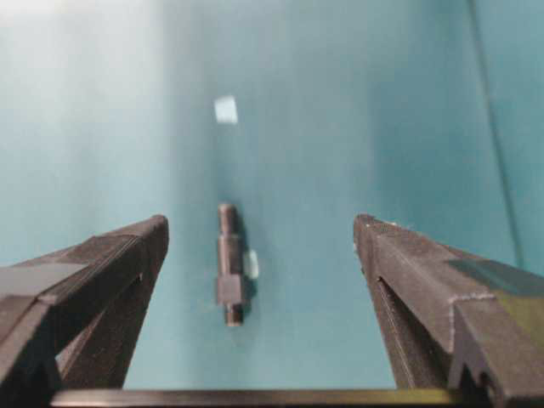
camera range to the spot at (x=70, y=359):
11.9cm
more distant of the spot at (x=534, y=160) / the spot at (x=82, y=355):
the spot at (x=534, y=160)
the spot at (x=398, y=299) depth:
13.0cm
